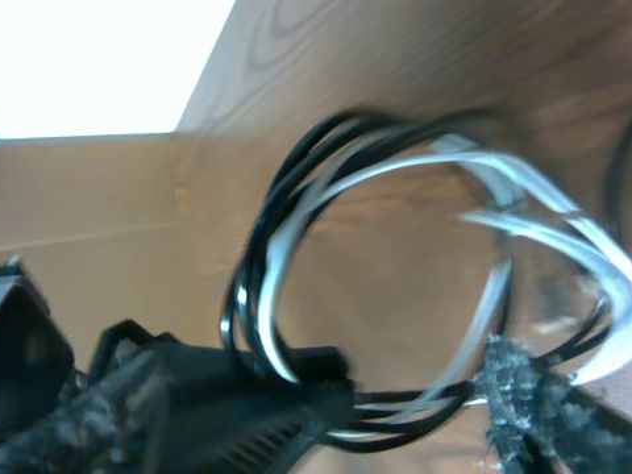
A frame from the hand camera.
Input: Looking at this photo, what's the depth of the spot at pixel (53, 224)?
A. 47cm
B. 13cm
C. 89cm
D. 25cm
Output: C.
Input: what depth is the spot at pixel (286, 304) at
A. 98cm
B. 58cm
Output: B.
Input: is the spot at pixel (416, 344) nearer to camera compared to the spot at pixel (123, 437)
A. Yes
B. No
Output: B.
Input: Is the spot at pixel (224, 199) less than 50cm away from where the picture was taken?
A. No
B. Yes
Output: A.
